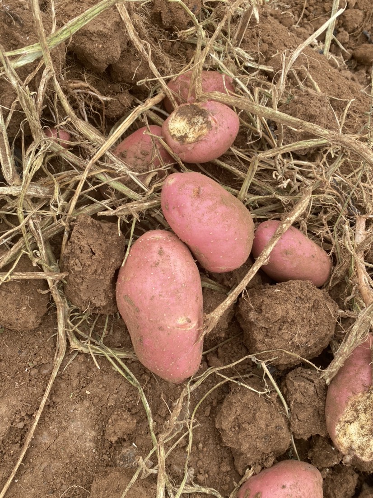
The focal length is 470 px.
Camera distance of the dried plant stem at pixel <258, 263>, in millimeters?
roughly 383 mm
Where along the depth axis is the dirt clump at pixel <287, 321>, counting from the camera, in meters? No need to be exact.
roughly 0.39 m
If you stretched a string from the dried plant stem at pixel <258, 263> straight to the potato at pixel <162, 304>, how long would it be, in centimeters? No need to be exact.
roughly 9 cm
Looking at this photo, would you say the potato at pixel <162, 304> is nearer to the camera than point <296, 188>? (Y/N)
Y
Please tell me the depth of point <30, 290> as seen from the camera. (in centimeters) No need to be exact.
roughly 38 cm
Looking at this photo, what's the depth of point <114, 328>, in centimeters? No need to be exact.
roughly 42 cm
